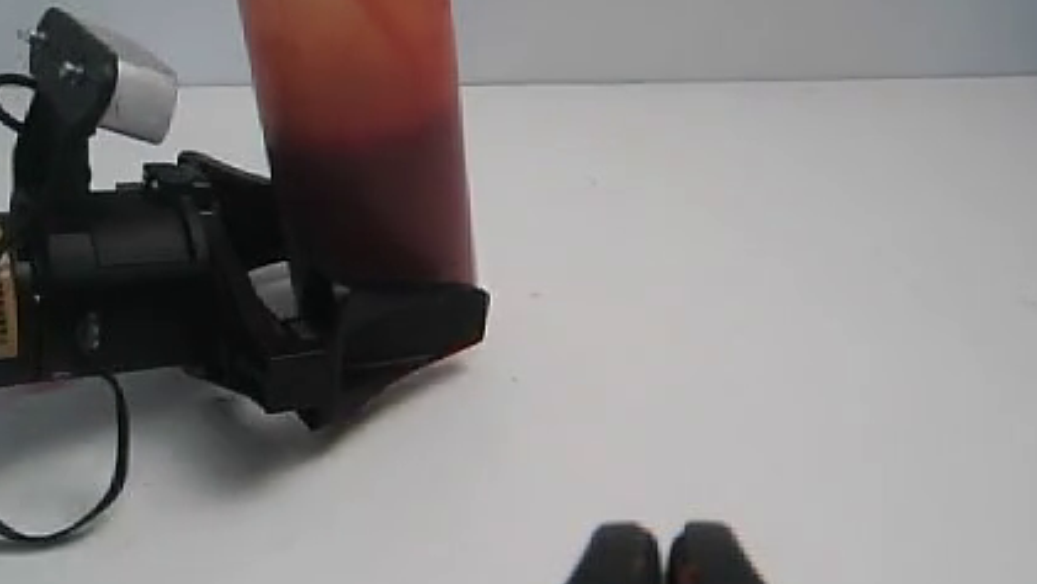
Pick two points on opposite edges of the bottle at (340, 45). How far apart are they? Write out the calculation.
Actual span ≈ 7.3 cm
Endpoints: (249, 57), (454, 31)
Span in the image = √((454 − 249)² + (57 − 31)²) = 207 px
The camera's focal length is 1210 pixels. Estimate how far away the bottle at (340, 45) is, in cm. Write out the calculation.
Depth = focal length × actual span / span in the image = 1210 × 7.3 / 207 = 42.7 cm
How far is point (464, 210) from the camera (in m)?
0.488
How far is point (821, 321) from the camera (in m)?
0.492
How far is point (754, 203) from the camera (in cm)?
57.8
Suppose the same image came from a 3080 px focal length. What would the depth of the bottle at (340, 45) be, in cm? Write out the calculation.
Depth = focal length × actual span / span in the image = 3080 × 7.3 / 207 = 108.6 cm
